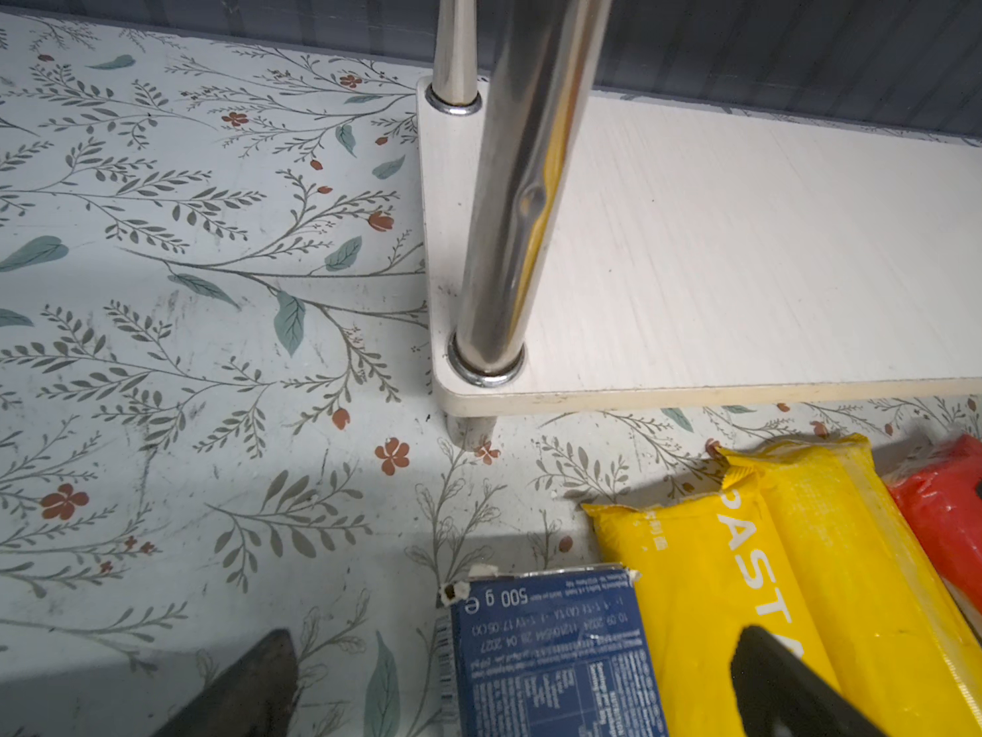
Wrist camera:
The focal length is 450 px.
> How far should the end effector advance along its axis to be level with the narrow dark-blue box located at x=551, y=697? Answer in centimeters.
Looks like 2.8 centimeters.
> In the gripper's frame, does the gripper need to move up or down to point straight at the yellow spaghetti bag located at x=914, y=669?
It's down.
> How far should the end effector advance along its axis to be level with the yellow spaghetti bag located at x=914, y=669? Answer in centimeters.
Looks like 5.2 centimeters.
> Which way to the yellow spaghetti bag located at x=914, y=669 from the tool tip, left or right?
Should be right.
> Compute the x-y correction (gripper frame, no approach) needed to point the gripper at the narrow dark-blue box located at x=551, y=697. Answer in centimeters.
Move 1.3 centimeters right and 6.3 centimeters down.
